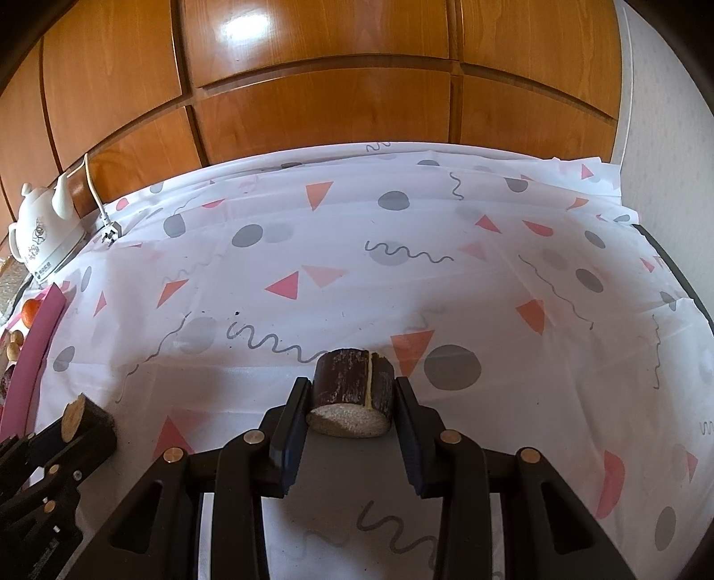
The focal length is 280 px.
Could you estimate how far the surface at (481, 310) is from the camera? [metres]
approximately 0.155 metres
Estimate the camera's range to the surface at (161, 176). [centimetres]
approximately 34.1 centimetres
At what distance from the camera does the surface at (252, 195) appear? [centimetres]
approximately 23.8 centimetres
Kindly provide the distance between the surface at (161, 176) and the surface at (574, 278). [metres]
approximately 0.568 metres
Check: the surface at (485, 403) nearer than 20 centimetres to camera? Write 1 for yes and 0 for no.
1
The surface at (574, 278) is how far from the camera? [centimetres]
approximately 17.0 centimetres
